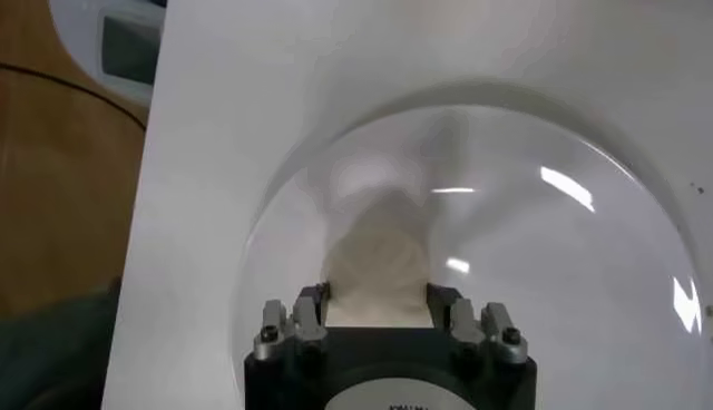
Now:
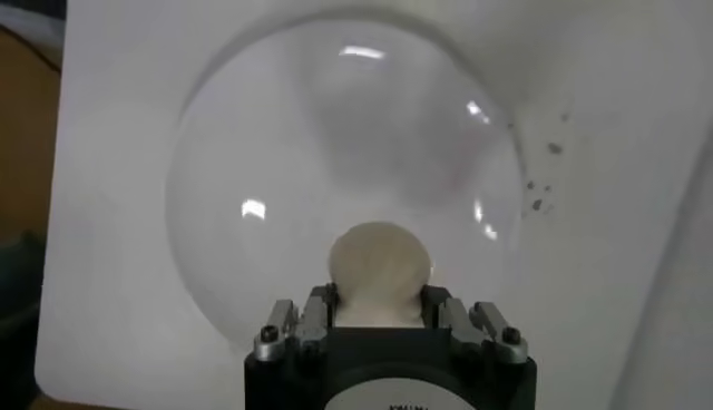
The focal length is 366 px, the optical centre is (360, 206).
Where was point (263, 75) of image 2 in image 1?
[348, 183]
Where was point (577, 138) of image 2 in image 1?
out of view
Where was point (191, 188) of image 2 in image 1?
[262, 306]
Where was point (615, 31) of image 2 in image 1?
out of view
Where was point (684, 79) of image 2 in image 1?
out of view
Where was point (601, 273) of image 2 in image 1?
out of view
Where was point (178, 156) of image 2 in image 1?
[251, 271]
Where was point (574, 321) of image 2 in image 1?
out of view
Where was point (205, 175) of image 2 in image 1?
[278, 291]
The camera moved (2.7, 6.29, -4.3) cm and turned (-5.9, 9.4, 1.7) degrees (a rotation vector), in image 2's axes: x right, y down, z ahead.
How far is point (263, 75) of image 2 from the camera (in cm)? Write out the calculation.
Same point in image 1: (348, 183)
Lens distortion: small
Corrected for the turn = (348, 183) rotated by (5.9, -9.4, -1.7) degrees = (285, 145)
Disparity in y = 145 - 75 = 70 px
Pixels from centre = 145 - 206 = -61 px
Depth = (focal length * move down - pixels from centre * move ahead) / disparity = (366 * 6.29 - (-61) * (-4.3)) / 70 = (2302.14 - 262.3) / 70 = 2039.84 / 70 = 29.1 cm
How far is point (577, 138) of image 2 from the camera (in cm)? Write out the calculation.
Same point in image 1: out of view, so can't triangulate
Depth ~ 33.3 cm
